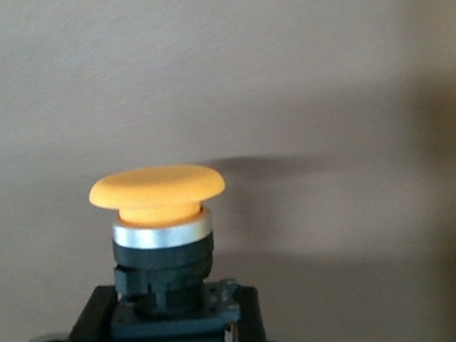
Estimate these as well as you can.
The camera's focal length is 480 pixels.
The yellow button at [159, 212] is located 5.0 cm from the end effector's fingertips.
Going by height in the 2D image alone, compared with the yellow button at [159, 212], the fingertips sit lower.
